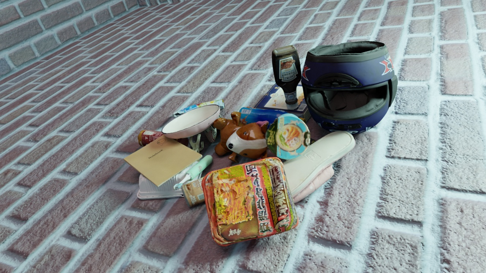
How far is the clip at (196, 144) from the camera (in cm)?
105.7
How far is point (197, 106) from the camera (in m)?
1.24
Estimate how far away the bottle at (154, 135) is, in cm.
112.9
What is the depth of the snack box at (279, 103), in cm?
116.4
